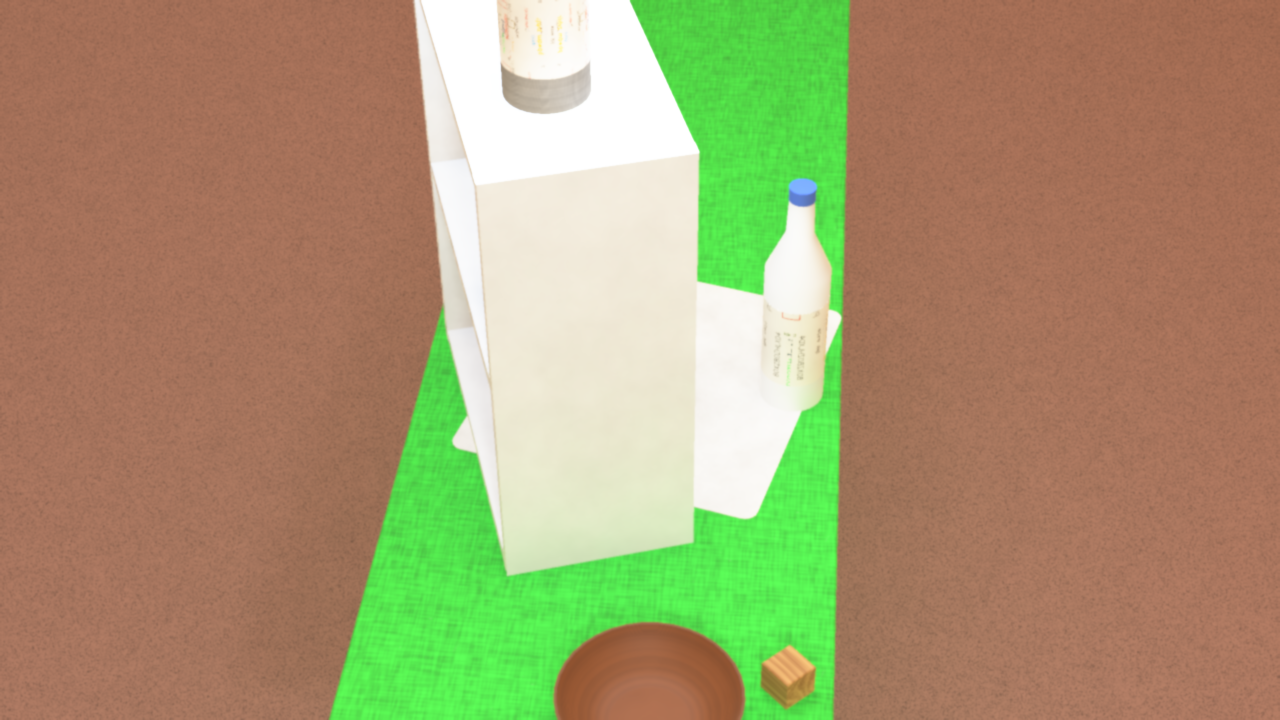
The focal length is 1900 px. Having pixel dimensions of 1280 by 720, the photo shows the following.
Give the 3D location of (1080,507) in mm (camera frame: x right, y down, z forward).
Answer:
(720, 241, 3107)

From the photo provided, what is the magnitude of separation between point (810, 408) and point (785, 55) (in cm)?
79.1

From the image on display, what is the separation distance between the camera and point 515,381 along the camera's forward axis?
1892 mm

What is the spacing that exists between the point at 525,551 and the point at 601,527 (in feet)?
0.282

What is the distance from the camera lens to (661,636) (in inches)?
77.27

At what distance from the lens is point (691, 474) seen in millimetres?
2035

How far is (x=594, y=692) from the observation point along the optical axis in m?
1.934

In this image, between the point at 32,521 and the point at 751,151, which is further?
the point at 32,521

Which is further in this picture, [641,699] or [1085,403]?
[1085,403]

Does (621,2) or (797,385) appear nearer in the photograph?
(621,2)

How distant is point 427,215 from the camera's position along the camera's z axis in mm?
3729

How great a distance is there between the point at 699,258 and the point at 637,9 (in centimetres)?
64.1

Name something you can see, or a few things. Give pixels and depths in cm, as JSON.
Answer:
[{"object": "cube", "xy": [788, 677], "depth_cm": 191.0}]

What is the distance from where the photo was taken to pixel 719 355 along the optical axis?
92.28 inches

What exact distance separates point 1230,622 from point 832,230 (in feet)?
3.107

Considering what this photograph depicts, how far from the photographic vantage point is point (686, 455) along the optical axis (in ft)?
6.610

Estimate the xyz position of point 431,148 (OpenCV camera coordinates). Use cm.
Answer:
(-23.9, -24.2, 218.0)

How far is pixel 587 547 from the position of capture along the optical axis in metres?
2.070
